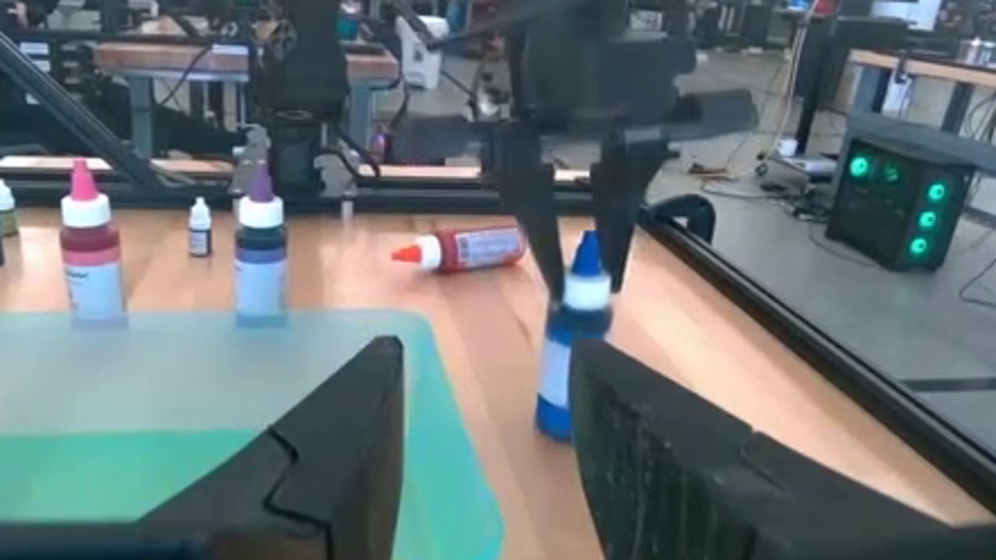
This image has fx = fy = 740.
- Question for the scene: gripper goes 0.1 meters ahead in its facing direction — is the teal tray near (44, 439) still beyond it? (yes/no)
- yes
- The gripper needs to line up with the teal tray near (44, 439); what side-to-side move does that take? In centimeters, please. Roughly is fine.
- That's 21 centimeters left.
